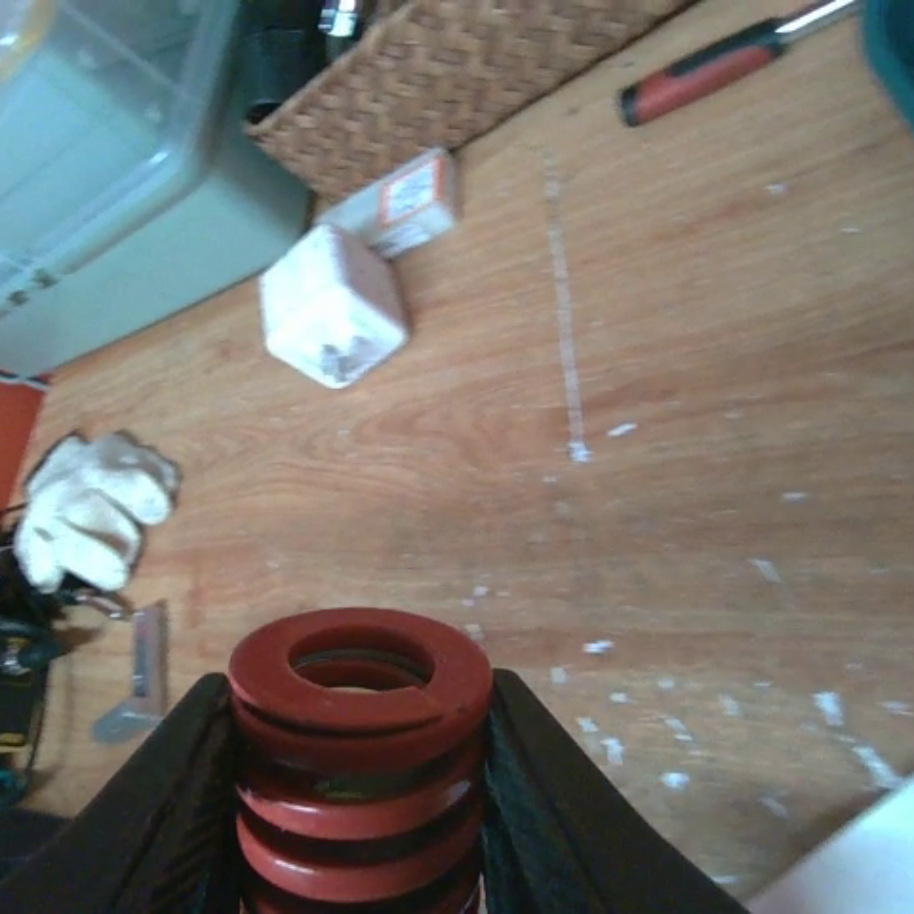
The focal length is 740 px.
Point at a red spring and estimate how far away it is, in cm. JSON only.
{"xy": [357, 703], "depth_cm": 7.9}
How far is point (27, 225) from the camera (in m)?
0.484
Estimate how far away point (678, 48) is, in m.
0.343
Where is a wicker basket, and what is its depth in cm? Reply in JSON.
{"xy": [446, 67], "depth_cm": 37.1}
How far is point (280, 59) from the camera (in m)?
0.400
